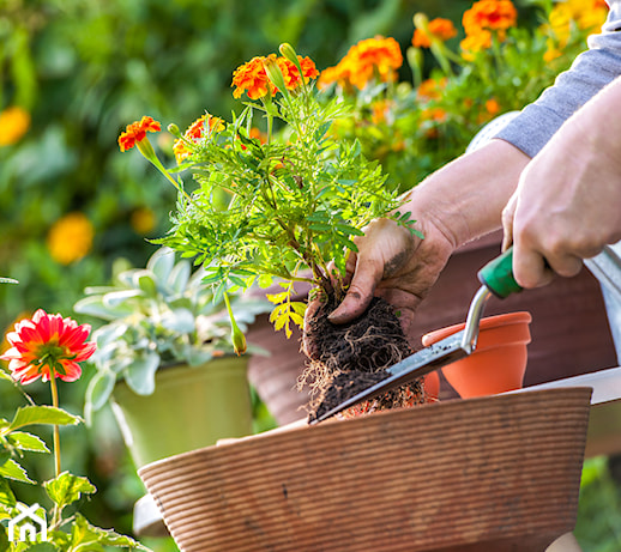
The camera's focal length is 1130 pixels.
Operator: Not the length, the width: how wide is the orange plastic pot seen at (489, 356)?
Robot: About 9.1 cm.
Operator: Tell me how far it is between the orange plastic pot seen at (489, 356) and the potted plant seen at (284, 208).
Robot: About 22.5 cm.
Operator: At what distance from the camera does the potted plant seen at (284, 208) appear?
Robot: About 90.9 cm.
